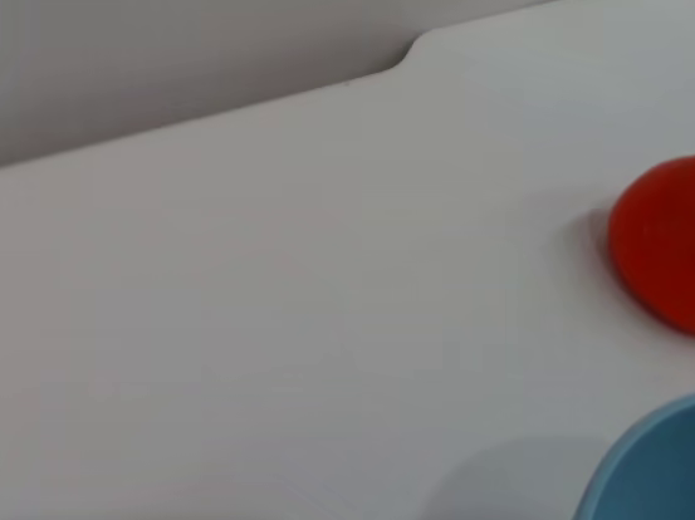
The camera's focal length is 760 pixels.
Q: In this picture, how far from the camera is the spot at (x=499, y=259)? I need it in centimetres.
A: 35.0
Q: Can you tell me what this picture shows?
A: A mostly empty pale surface with a smooth, rounded red object and part of a blue, round-rimmed container at the right side.
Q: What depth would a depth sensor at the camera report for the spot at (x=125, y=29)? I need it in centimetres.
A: 33.7
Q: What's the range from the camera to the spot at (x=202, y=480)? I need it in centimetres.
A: 25.0
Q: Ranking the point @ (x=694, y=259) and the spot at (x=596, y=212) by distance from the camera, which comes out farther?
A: spot at (x=596, y=212)
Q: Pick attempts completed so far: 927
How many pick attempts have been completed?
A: 927 pick attempts
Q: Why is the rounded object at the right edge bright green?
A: It isn't green; the rounded object at the right edge is red.
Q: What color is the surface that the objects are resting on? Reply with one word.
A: White
